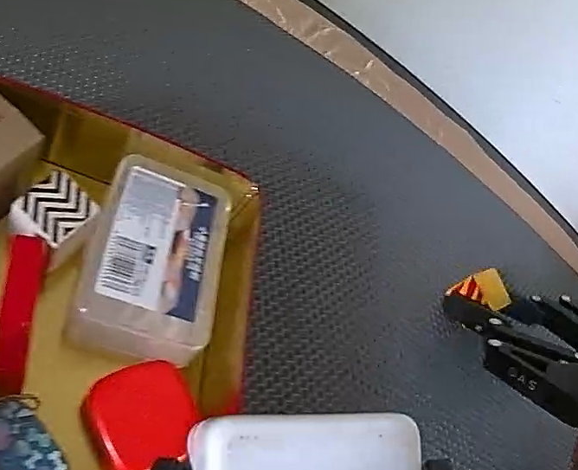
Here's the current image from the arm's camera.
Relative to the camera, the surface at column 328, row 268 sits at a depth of 33 centimetres.
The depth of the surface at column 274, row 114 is 38 centimetres.
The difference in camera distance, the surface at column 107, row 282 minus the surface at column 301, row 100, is -19 centimetres.
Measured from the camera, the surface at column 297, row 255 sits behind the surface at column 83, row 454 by 12 centimetres.
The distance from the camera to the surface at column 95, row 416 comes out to 20 centimetres.
